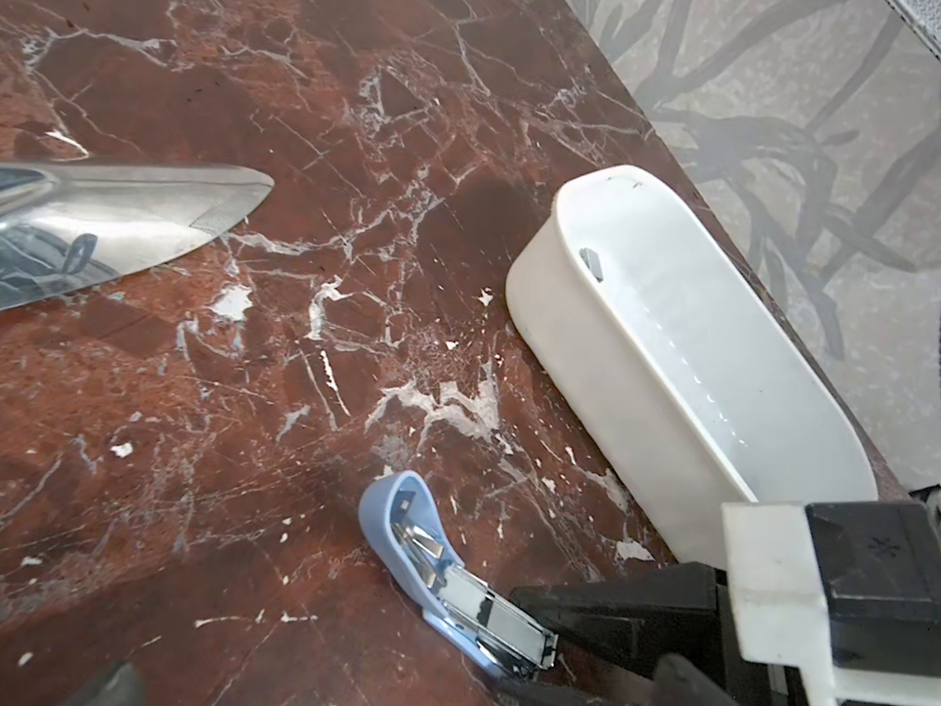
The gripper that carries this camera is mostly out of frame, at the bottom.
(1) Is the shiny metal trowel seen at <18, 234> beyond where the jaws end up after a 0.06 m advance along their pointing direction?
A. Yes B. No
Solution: A. Yes
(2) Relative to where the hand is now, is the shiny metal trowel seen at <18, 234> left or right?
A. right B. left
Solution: B. left
